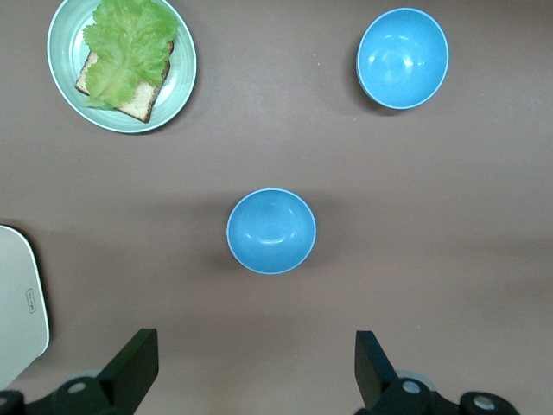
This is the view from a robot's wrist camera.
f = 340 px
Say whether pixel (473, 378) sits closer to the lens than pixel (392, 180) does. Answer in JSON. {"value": false}
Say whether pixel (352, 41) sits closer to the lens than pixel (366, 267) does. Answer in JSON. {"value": true}
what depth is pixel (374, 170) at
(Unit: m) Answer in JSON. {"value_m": 0.549}
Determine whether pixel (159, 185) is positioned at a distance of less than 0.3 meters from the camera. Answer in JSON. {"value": false}
